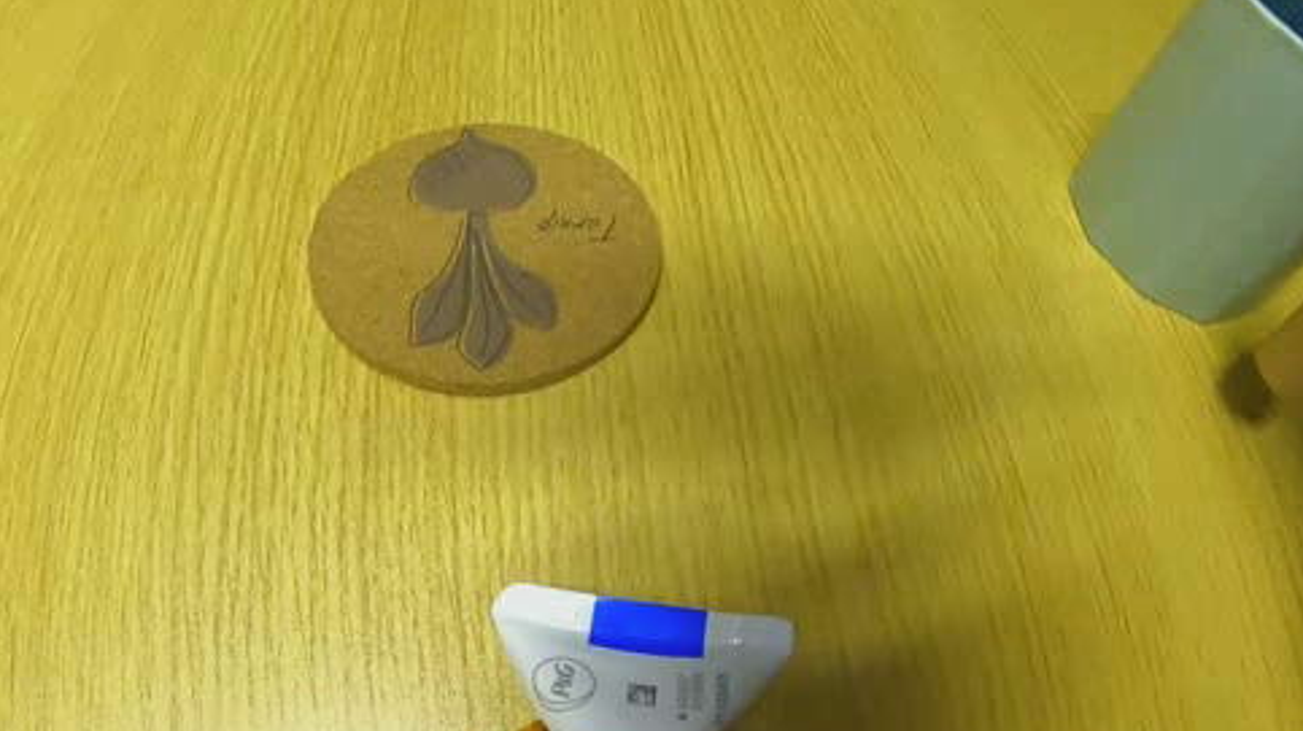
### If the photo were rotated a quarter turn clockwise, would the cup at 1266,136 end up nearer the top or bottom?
Bottom.

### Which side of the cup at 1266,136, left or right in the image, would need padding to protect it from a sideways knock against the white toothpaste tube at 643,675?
Left.

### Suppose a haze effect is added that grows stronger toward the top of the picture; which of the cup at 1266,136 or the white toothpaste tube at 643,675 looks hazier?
The cup.

